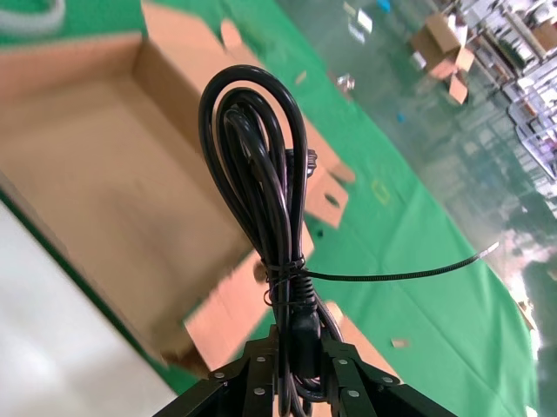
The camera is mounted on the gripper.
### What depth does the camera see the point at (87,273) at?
~25.5 cm

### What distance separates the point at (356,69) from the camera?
~290.9 cm

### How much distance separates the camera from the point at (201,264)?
~31.7 cm

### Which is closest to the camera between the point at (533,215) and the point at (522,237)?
the point at (522,237)

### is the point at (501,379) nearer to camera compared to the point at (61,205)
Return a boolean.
false

